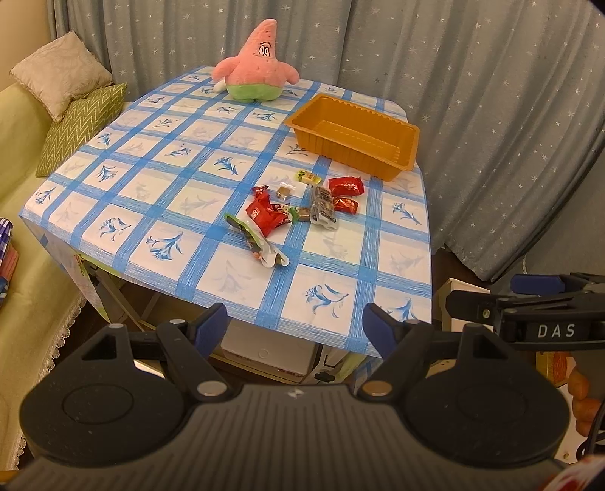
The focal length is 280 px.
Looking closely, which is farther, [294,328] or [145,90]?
[145,90]

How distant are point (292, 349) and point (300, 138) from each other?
594mm

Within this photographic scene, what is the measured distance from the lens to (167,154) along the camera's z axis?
539 mm

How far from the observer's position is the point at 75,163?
49.2 centimetres

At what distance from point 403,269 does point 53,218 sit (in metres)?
0.635

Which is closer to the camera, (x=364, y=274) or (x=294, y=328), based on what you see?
(x=294, y=328)

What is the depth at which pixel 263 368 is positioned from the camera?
2.623 ft

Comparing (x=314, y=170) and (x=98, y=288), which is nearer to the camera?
(x=314, y=170)

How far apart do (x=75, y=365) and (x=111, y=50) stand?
5.177ft

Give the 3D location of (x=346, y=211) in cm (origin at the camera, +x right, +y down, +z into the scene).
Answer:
(8.7, -4.8, 47.8)

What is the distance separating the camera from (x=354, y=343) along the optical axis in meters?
0.337

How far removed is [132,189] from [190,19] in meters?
0.885

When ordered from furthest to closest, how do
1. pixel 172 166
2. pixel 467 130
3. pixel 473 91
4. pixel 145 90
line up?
pixel 145 90, pixel 467 130, pixel 473 91, pixel 172 166

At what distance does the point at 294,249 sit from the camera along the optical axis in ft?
1.382

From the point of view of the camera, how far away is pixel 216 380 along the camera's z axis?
0.063 metres

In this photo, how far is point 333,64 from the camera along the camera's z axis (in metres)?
0.859

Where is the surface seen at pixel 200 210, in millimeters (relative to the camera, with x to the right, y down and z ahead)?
(-156, -47, 449)

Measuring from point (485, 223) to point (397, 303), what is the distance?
3.981ft

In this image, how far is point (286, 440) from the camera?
0.146 ft

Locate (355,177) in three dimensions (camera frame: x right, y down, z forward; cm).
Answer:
(12.3, -12.7, 56.1)

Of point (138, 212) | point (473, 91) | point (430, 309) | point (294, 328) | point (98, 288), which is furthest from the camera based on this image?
point (473, 91)

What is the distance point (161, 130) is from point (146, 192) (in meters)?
0.236

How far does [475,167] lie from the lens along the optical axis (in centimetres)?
100.6
